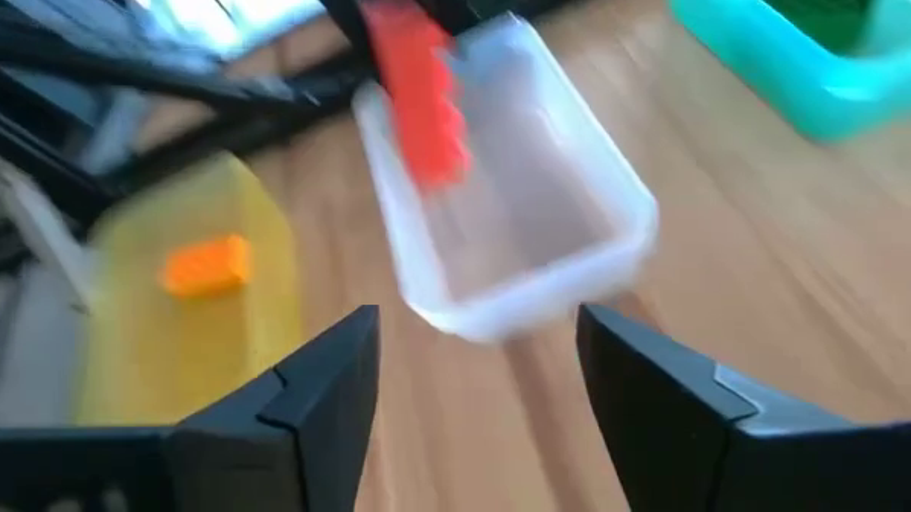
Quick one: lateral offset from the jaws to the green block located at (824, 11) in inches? Right by 9.5 in
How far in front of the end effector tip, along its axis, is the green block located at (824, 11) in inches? 10.1 in
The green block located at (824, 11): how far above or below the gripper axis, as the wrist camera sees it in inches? Up by 3.3 in
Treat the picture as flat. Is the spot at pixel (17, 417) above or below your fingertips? Below
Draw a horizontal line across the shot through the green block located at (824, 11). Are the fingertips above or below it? Below
